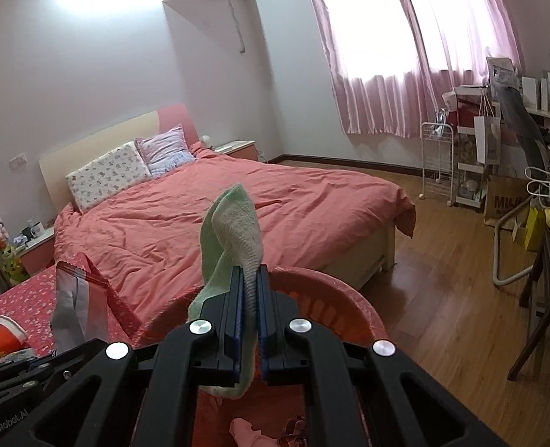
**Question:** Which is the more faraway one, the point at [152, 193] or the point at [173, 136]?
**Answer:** The point at [173, 136].

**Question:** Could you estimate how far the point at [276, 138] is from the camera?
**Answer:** 3.10 meters.

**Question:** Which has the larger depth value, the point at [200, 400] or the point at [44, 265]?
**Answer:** The point at [44, 265].

